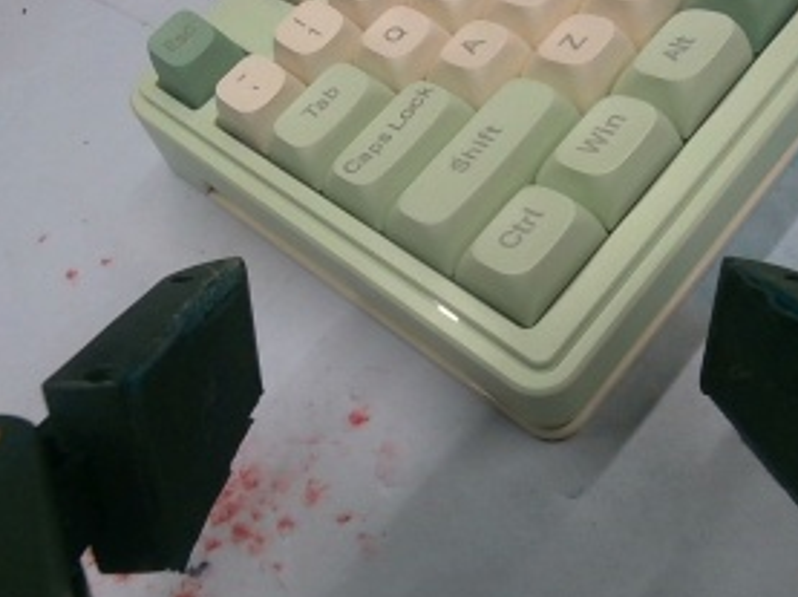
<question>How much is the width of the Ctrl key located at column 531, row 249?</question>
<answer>about 2 centimetres</answer>
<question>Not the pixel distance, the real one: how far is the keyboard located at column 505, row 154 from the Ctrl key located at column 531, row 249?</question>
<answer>about 2 centimetres</answer>
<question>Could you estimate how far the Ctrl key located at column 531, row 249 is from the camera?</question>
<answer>about 10 centimetres</answer>
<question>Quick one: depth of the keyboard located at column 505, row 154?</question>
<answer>about 11 centimetres</answer>
